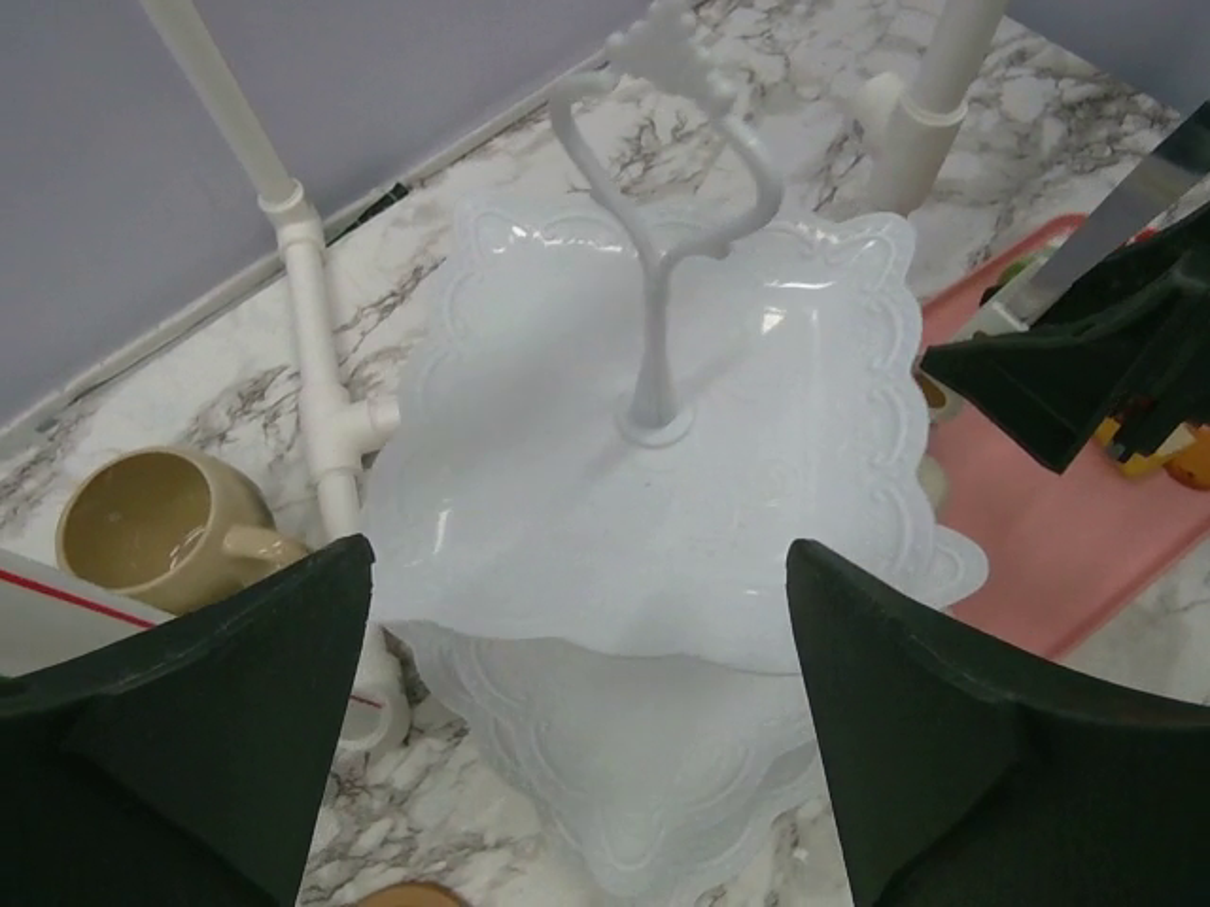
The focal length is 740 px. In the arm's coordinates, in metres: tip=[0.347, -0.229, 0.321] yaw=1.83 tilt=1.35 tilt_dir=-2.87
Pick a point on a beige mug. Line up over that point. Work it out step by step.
Beige mug: at (165, 528)
Going straight down, the gripper lands at: (592, 611)
Gap right in the image ≈ -0.270 m
Gap up in the image ≈ 0.113 m
Image right, in the arm's axes = (cos(yaw), sin(yaw)) = (cos(1.83), sin(1.83)) = (-0.256, 0.967)
Image up, in the arm's axes = (-sin(yaw), cos(yaw)) = (-0.967, -0.256)
Move = gap right * image right + gap up * image up = -0.270 * (-0.256, 0.967) + 0.113 * (-0.967, -0.256) = (-0.040, -0.290) m
New position = tip + move = (0.347, -0.229) + (-0.040, -0.290) = (0.307, -0.519) m
Length of the move = sqrt((-0.040)^2 + (-0.290)^2) = 0.293 m
Lined up to begin with (within 0.02 m)? 0.293 >= 0.02, so no
